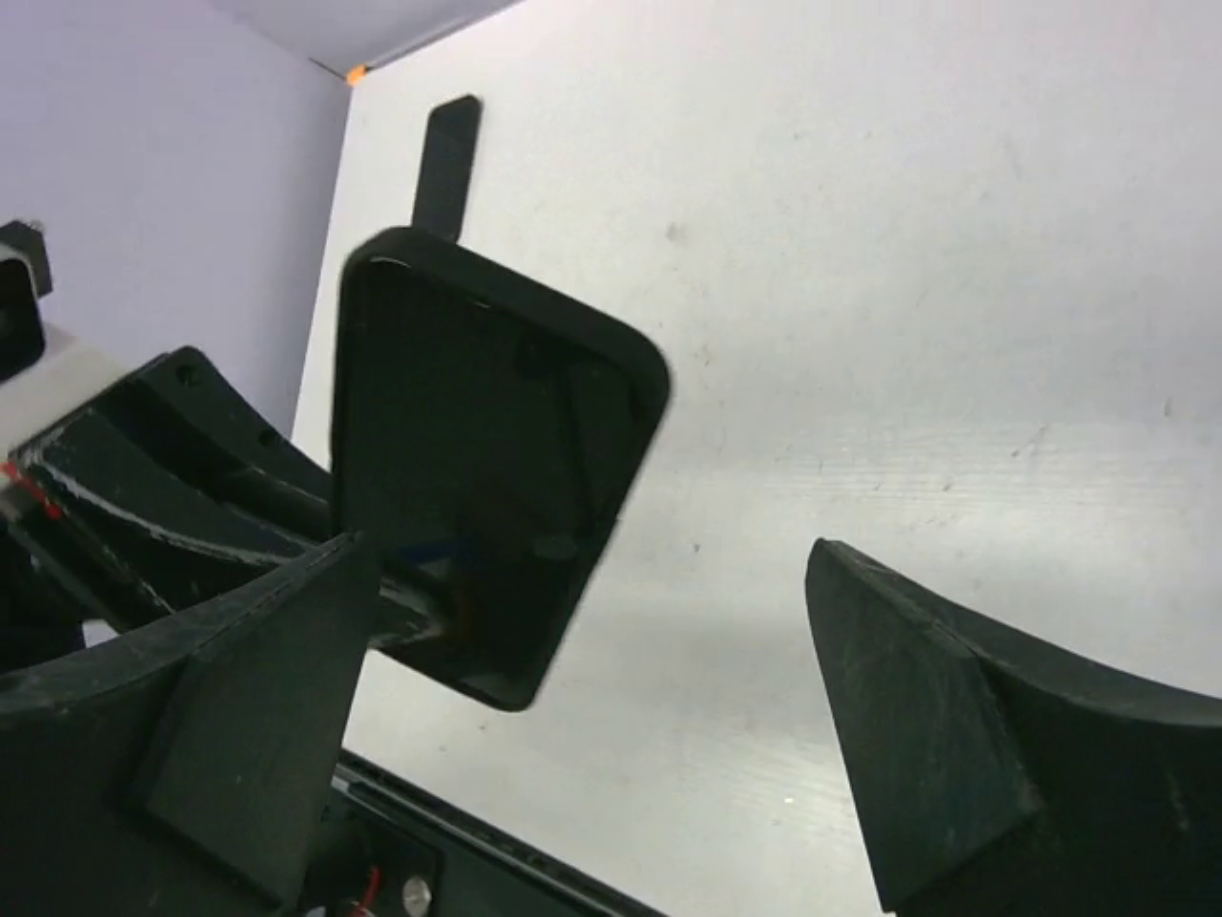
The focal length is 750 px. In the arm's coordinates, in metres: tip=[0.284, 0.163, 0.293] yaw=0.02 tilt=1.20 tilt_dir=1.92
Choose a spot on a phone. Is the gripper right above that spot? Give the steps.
Phone: at (499, 415)
Where the gripper would land: (970, 592)
Offset right in the picture ≈ -0.023 m
Offset up in the picture ≈ 0.030 m
Picture right, in the arm's axes = (cos(yaw), sin(yaw)) = (cos(0.02), sin(0.02)) = (1.000, 0.020)
Picture up, in the arm's axes = (-sin(yaw), cos(yaw)) = (-0.020, 1.000)
Move = offset right × picture right + offset up × picture up = -0.023 × (1.000, 0.020) + 0.030 × (-0.020, 1.000) = (-0.024, 0.030) m
Goal = tip + move = (0.284, 0.163) + (-0.024, 0.030) = (0.260, 0.193) m
Distance to move = √((-0.024)² + 0.030²) = 0.038 m
Lined up (within 0.02 m)? 0.038 ≥ 0.02, so no
